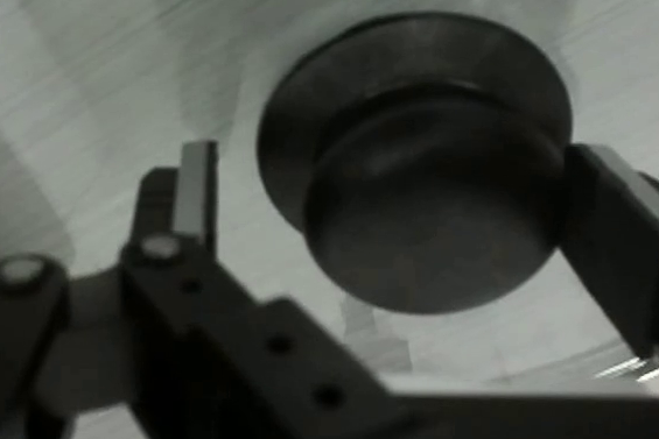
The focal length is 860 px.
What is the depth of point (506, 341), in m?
0.25
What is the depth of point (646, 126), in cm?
20.9
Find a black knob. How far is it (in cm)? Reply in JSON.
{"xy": [418, 115], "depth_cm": 16.0}
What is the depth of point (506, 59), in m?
0.18
